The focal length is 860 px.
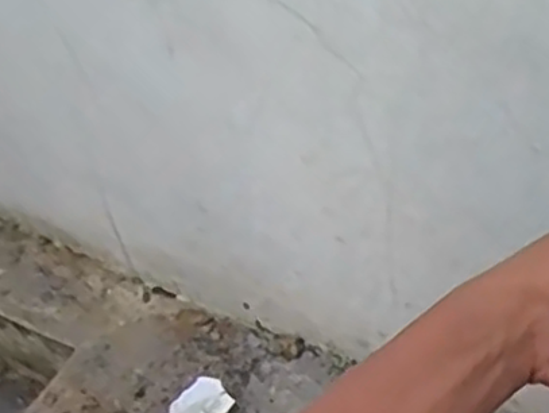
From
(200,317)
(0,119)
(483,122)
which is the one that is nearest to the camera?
(483,122)

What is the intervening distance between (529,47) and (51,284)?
635 mm

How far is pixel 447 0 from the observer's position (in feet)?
1.54

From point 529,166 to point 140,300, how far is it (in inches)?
19.77

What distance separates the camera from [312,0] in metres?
0.52

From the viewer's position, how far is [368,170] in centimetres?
60.3

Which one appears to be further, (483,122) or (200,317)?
(200,317)

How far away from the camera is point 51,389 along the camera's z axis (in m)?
0.84

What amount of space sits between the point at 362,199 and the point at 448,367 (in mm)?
294

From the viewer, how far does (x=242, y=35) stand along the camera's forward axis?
0.59 meters

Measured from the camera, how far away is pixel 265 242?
29.21 inches

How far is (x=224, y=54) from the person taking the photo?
2.028 ft

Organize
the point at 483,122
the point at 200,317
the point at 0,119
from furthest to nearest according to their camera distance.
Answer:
the point at 0,119 → the point at 200,317 → the point at 483,122

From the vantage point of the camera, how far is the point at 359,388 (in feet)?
1.11

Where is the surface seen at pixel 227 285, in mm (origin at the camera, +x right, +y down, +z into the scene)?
(-45, 76, 829)

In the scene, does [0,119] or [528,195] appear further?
[0,119]

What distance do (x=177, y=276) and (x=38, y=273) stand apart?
0.550 feet

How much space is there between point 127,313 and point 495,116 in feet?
1.69

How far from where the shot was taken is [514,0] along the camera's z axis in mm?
447

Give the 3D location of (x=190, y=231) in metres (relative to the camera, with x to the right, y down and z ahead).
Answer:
(-0.076, 0.024, 0.809)

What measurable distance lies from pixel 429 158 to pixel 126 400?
0.41m

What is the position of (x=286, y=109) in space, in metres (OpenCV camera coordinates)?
(0.009, -0.066, 0.604)
